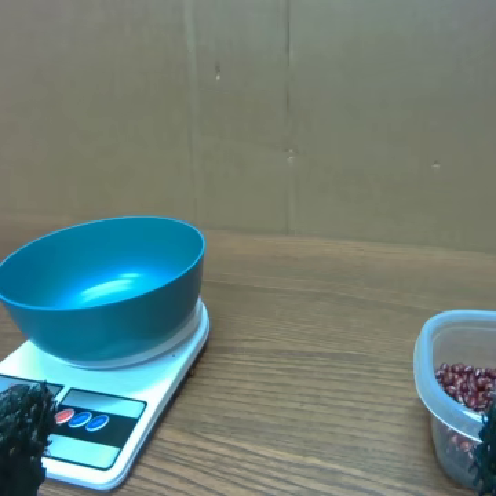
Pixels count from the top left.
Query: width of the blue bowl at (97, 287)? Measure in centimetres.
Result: Probably around 13.7 centimetres.
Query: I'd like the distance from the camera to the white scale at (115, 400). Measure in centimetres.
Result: Estimated at 33.0 centimetres.
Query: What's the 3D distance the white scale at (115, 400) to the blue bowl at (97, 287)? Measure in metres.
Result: It's about 0.138 metres.
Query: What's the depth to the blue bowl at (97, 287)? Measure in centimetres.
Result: The depth is 43.4 centimetres.
